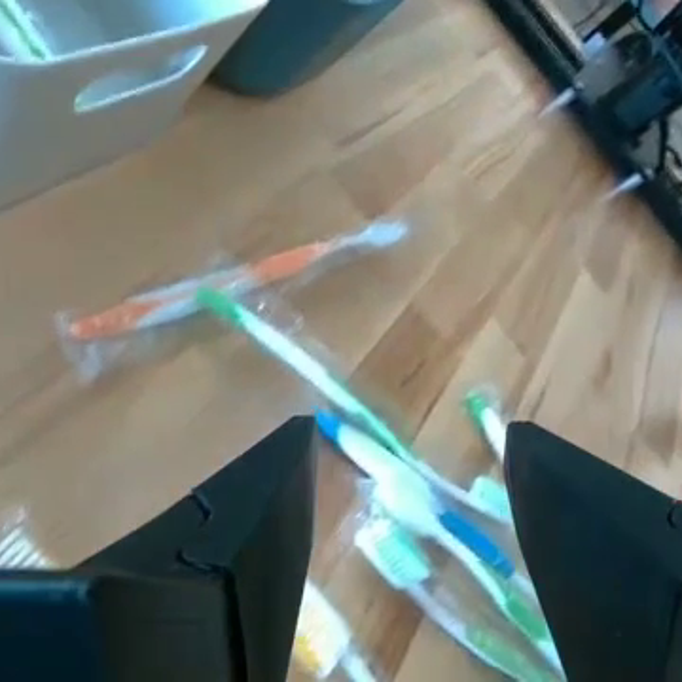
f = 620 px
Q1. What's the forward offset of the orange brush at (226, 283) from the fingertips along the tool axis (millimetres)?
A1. 153 millimetres or so.

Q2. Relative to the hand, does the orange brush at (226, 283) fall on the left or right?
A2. The answer is left.

